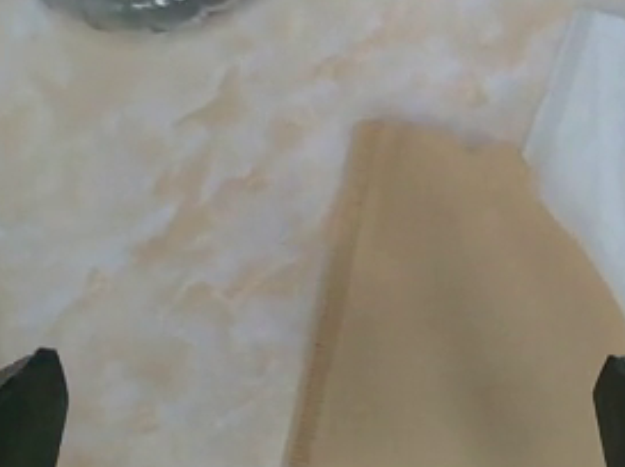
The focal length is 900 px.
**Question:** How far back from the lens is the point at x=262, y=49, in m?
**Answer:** Roughly 0.300 m.

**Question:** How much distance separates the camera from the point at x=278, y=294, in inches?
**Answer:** That's 11.4 in.

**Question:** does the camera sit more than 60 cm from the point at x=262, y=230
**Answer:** No.

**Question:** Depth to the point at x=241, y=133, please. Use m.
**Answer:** It's roughly 0.298 m from the lens.

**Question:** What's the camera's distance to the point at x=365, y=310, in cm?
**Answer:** Depth: 28.2 cm.

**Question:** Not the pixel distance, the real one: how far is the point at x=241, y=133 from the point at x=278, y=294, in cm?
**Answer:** They're about 5.4 cm apart.

